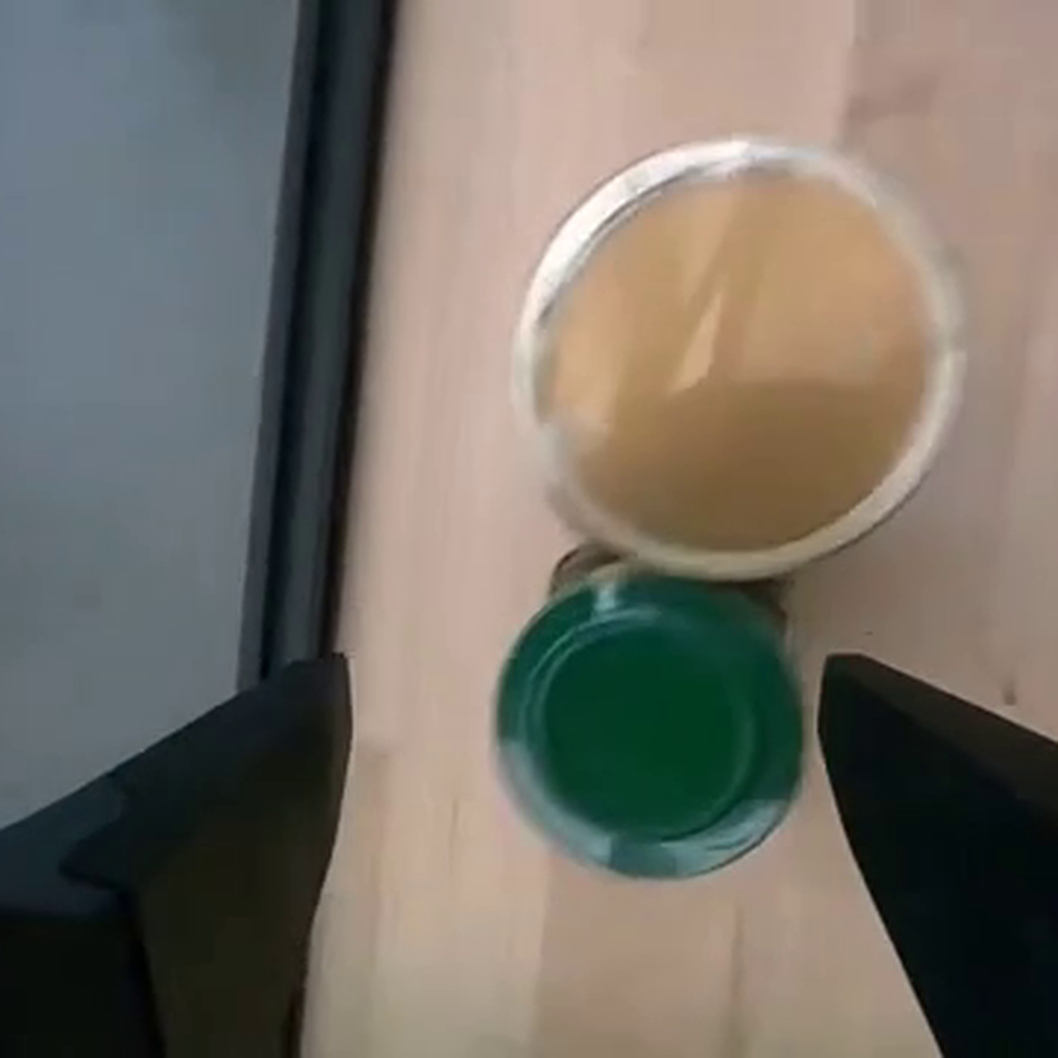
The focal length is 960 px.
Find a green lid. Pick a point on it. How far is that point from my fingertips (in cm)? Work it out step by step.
Where the fingertips would meet: pixel (592, 704), depth ≈ 11.0 cm
Green lid: pixel (650, 709), depth ≈ 13.1 cm
Forward = object depth − fingertip depth = 13.1 − 11.0 = 2.1 cm
Right of the fingertips ≈ 1.0 cm
Down from the fingertips ≈ 0.4 cm
Distance = √(forward² + right² + down²) = √(2.1² + 1.0² + 0.4²) = 2.4 cm
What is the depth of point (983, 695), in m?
0.221
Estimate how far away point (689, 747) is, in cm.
13.0
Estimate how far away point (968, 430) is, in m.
0.218
